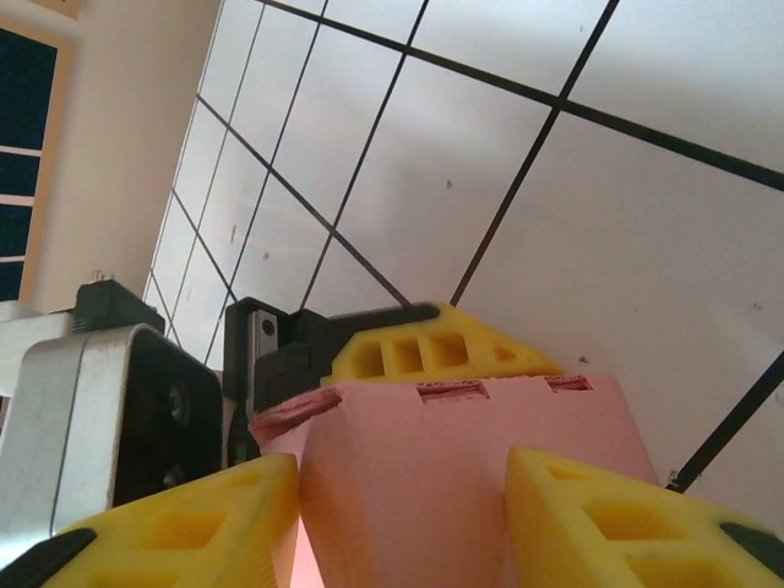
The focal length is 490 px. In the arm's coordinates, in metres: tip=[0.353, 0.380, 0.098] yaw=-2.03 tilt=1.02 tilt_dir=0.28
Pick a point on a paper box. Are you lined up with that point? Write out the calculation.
Paper box: pixel (453, 489)
Spot straight below the gripper: (402, 477)
Gap right in the image: about 0.009 m
Gap up in the image: about -0.001 m
Image right, in the arm's axes = (cos(yaw), sin(yaw)) = (cos(-2.03), sin(-2.03)) = (-0.443, -0.896)
Image up, in the arm's axes = (-sin(yaw), cos(yaw)) = (0.896, -0.443)
Move = gap right * image right + gap up * image up = 0.009 * (-0.443, -0.896) + (-0.001) * (0.896, -0.443) = (-0.005, -0.008) m
Goal = tip + move = (0.353, 0.380) + (-0.005, -0.008) = (0.348, 0.372) m
Length of the move = sqrt((-0.005)^2 + (-0.008)^2) = 0.009 m
Lined up (within 0.02 m)? 0.009 < 0.02, so yes
